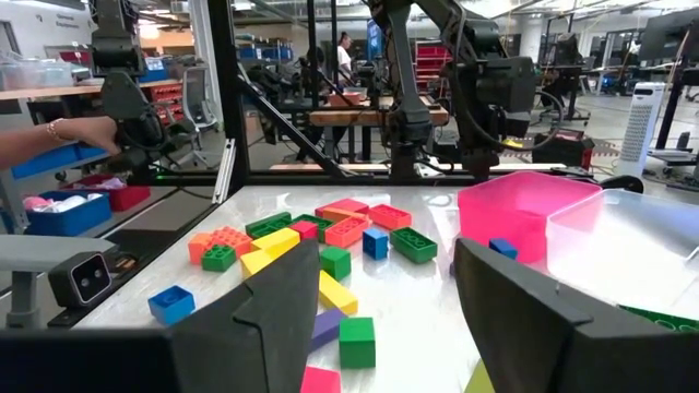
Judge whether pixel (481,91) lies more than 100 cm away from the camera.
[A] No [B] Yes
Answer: [A] No
